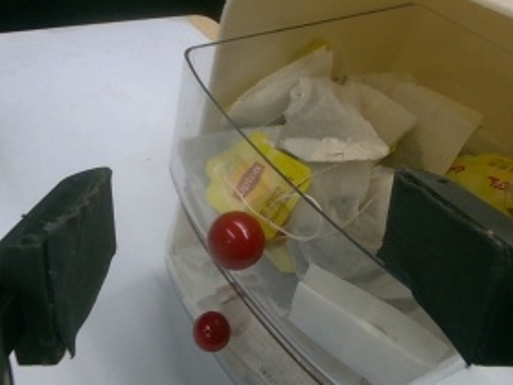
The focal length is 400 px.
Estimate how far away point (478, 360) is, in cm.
6.9
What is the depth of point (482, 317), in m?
0.07
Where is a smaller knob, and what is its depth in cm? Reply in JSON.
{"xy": [212, 330], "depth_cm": 17.7}
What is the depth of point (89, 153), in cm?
31.9
